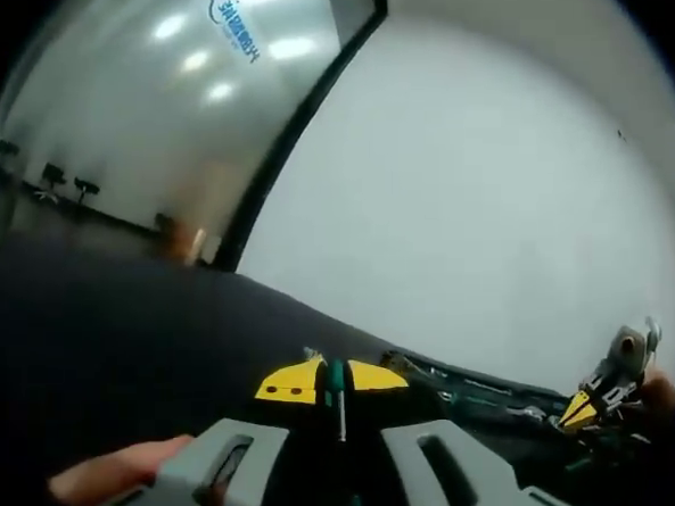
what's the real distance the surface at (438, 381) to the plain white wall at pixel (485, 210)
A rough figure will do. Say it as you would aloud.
fifty-seven centimetres
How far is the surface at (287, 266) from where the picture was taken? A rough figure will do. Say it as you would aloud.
seventy centimetres
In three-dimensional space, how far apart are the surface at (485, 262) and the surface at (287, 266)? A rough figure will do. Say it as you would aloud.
fifty-nine centimetres
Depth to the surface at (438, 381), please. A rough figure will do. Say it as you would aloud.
twenty-six centimetres
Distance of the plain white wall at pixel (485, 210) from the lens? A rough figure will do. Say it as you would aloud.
sixty-three centimetres
